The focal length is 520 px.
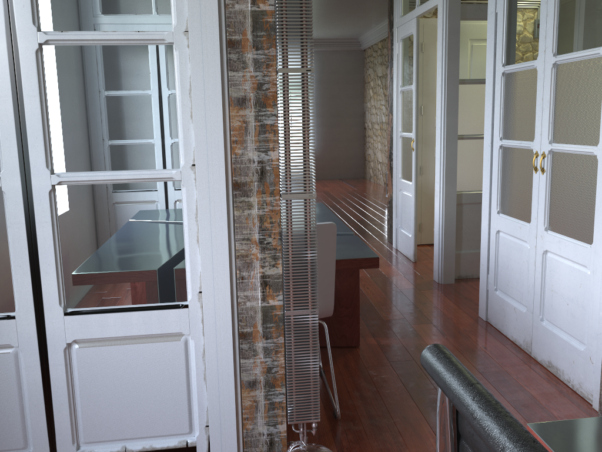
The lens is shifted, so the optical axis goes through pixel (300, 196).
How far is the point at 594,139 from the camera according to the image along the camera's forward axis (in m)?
2.33

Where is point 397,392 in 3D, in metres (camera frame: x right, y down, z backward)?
(0.47, 0.96, -2.55)

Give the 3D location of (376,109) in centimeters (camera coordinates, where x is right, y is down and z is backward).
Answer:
(152, -176, -1049)

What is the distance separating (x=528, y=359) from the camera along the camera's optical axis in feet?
9.39

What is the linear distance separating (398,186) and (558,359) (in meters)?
2.70

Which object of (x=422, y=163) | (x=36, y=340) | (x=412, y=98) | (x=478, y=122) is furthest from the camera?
(x=422, y=163)

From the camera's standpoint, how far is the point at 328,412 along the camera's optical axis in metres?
2.39

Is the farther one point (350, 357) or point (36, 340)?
point (350, 357)

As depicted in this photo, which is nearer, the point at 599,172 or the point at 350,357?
the point at 599,172

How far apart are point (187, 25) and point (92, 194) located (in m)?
0.62

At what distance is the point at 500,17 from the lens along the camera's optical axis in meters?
3.08

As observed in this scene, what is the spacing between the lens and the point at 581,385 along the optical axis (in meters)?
2.47

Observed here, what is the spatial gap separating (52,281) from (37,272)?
50 millimetres

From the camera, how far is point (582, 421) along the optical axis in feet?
3.36

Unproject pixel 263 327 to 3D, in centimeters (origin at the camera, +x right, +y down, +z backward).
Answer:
(-13, 44, -177)

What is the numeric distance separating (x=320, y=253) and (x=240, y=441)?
2.50 ft

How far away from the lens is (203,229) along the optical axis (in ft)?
5.59

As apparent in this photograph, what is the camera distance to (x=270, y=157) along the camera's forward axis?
1.69 metres

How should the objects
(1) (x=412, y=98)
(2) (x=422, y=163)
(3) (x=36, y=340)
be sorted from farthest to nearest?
(2) (x=422, y=163)
(1) (x=412, y=98)
(3) (x=36, y=340)

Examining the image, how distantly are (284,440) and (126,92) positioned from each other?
1.30 m

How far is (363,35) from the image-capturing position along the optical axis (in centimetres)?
1067

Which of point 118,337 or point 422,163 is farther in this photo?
point 422,163

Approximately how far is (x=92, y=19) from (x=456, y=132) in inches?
120
